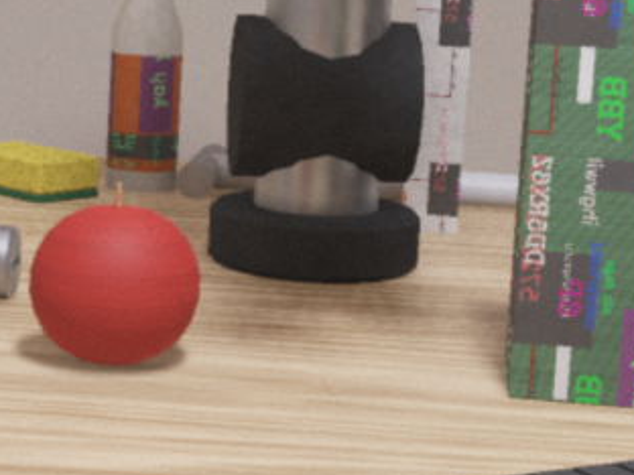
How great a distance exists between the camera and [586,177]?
77.5cm

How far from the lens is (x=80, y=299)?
0.774 metres

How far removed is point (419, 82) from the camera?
1015 mm

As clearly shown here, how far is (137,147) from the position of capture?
1.286m

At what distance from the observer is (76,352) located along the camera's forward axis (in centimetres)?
79.2

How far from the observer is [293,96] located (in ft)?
3.295

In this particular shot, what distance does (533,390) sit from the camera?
79.3 centimetres
